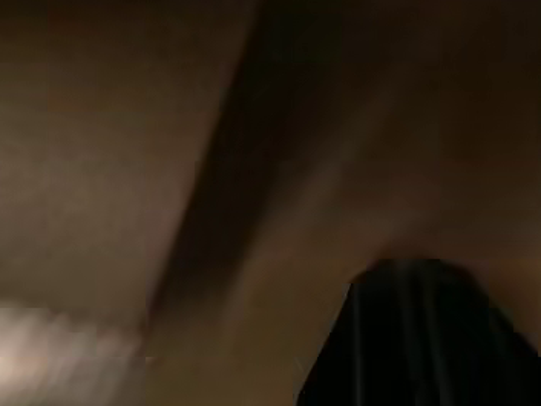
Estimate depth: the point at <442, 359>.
65 mm.
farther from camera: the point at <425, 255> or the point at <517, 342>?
The point at <425, 255>.
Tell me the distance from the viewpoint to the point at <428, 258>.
95 mm.
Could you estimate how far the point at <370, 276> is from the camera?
79 mm.
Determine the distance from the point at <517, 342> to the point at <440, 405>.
15 mm.
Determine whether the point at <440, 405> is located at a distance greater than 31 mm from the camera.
Yes.
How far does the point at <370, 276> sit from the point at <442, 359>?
16 mm.
